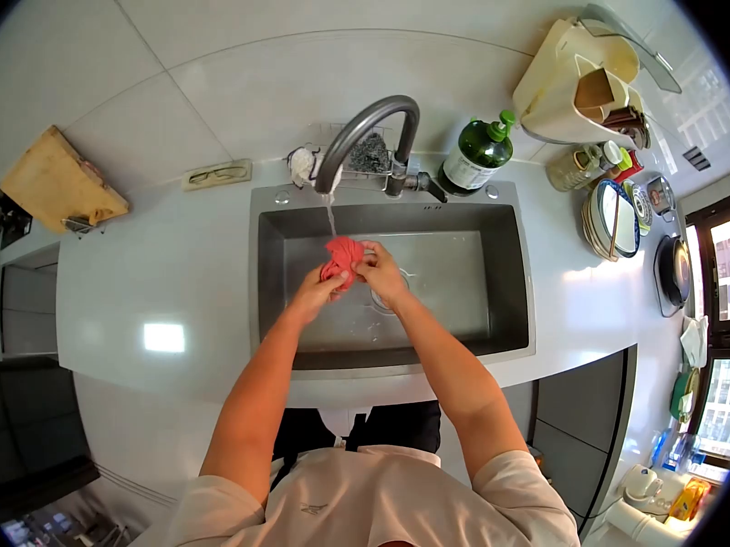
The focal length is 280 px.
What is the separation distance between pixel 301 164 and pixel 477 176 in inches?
13.74

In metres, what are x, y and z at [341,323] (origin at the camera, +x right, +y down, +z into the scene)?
(-0.064, 0.141, 0.774)

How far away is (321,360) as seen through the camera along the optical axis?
740mm

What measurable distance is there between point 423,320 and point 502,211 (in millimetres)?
411

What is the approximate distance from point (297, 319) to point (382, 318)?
347mm

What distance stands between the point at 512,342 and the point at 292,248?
65.7cm

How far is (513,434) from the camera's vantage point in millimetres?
294

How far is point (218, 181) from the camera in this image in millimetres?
584

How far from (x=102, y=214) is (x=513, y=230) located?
110.6cm

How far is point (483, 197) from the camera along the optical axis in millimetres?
633

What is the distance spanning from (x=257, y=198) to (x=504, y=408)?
648mm

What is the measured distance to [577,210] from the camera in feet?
2.092

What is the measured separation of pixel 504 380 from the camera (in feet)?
3.944

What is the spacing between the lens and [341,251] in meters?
0.560

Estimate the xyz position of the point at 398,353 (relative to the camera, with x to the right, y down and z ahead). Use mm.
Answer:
(94, 222, 756)

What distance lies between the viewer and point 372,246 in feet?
1.885

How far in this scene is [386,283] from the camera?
0.515 m

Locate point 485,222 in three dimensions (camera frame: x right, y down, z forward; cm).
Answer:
(35.1, -14.8, 74.9)
